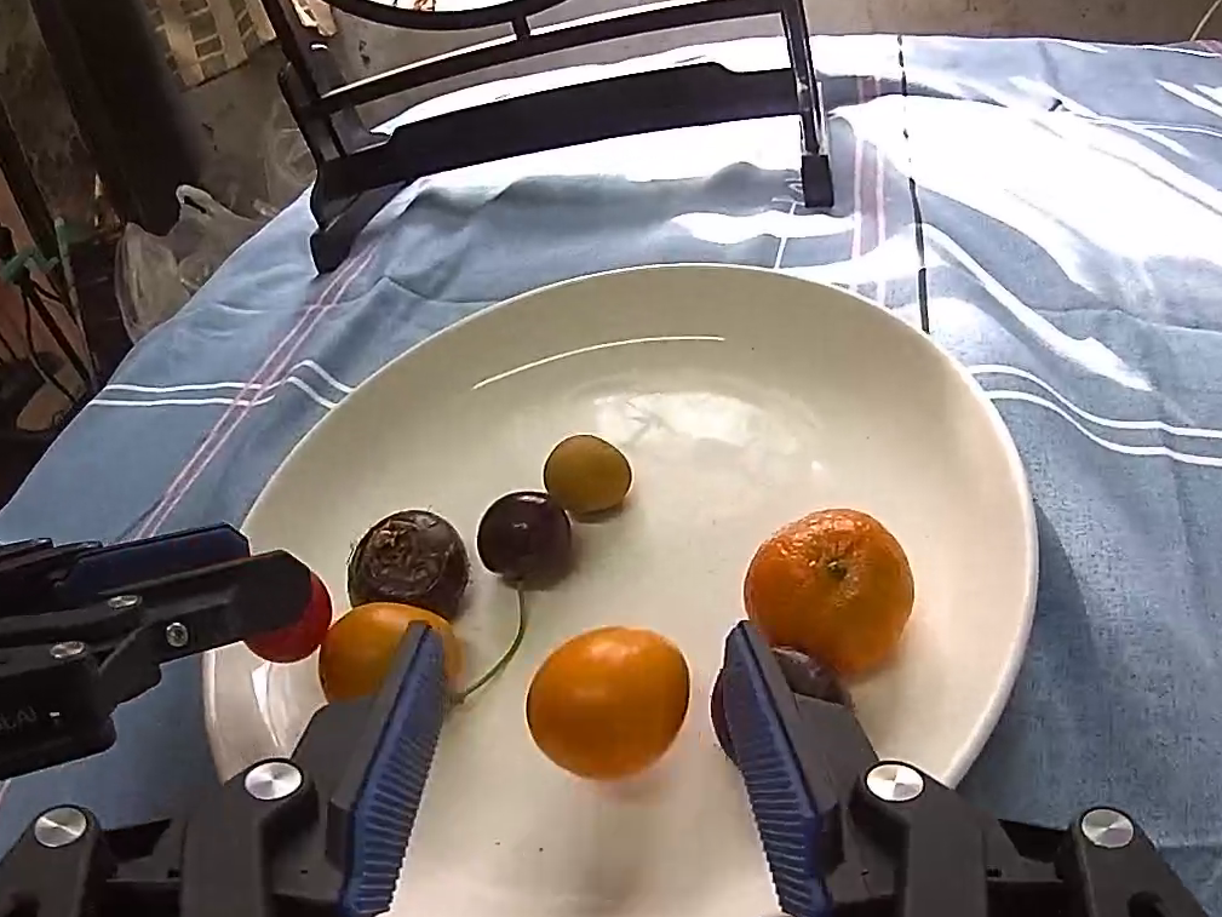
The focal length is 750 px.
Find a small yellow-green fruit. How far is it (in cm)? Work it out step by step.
Pixel: (586, 476)
Edges: (557, 446), (620, 509)
Size in the image = sqrt((620 - 557)**2 + (509 - 446)**2) = 89 px
Actual size ~ 2.9 cm
Distance from the camera = focal length * actual size / size in the image = 750 * 2.9 / 89 = 24.4 cm
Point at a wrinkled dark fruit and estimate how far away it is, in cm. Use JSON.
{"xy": [408, 557], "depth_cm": 23.2}
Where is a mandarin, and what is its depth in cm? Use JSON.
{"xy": [828, 591], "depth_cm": 16.9}
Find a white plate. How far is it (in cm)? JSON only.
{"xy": [826, 379], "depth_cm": 25.0}
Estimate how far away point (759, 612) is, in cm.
17.8
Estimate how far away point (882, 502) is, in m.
0.21
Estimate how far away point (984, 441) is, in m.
0.19
